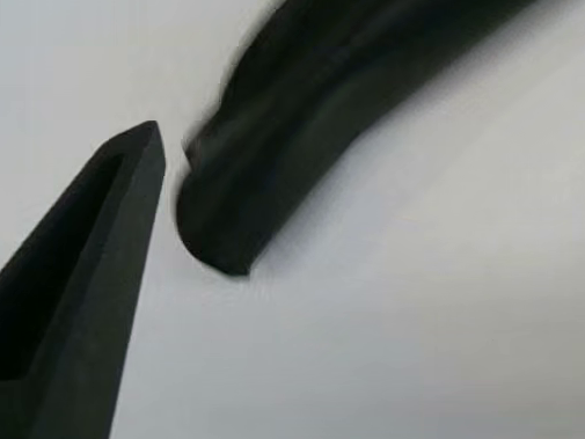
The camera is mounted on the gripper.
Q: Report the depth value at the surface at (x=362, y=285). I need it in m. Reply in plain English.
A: 0.313 m, roughly.
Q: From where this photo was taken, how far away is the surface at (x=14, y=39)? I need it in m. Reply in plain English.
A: It's 0.399 m away.
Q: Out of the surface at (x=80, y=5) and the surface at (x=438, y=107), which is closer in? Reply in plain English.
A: The nearer one is the surface at (x=438, y=107).
